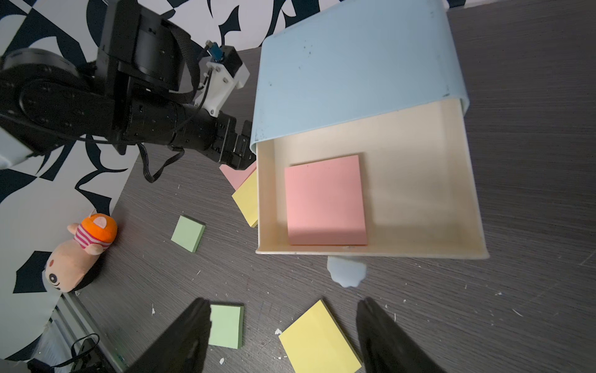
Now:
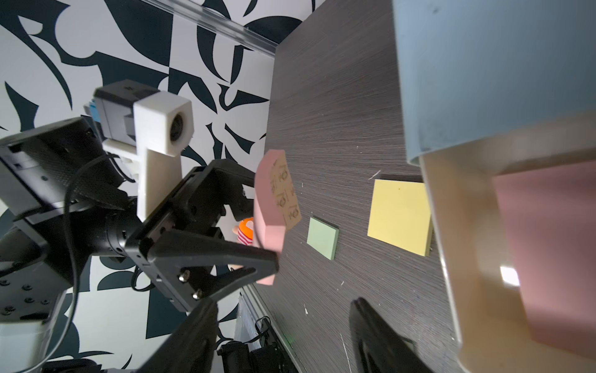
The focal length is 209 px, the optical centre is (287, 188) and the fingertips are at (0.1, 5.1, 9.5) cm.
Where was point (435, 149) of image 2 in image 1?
[260, 141]
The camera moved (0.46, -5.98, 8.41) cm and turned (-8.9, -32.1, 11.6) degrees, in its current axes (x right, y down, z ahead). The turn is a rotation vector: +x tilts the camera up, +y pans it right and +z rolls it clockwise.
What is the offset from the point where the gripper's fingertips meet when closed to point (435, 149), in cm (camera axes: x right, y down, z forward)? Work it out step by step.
Match in image 1: (260, 141)
Lens distortion: small
With the camera's turn undone = (260, 141) rotated by (8.9, 32.1, -11.6) degrees = (370, 94)
Disparity in x = 370 - 435 = -65 px
Pixels from centre = 370 - 287 = 83 px
Depth = (focal length * move right - pixels from centre * move ahead) / disparity = (209 * 0.46 - 83 * 8.41) / (-65) = (96.14 - 698.03) / (-65) = -601.89 / (-65) = 9.3 cm
Right of the camera = (x - centre x) * depth / focal length = (435 - 287) * 9.3 / 209 = 6.6 cm
Down from the camera = (y - centre y) * depth / focal length = (149 - 188) * 9.3 / 209 = -1.7 cm
Offset = (right, down, depth) - fingertips = (6.6, -1.7, 9.3) - (0.1, 5.1, 9.5) = (6.5, -6.8, -0.2) cm
Between the fingers? no
